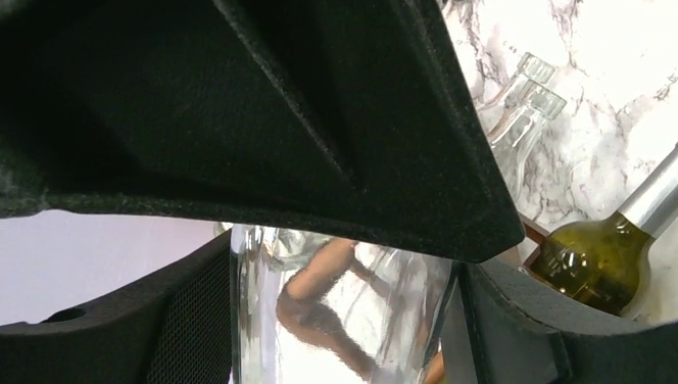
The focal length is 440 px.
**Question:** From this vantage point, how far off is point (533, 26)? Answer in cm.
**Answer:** I'd say 46.1 cm.

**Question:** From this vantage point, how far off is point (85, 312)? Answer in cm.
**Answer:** I'd say 8.1 cm.

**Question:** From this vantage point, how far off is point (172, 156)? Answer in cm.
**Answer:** I'd say 7.1 cm.

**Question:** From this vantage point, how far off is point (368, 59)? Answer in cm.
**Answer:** I'd say 6.6 cm.

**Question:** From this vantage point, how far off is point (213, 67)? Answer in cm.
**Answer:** I'd say 6.4 cm.

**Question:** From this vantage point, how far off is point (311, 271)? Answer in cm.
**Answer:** I'd say 11.2 cm.

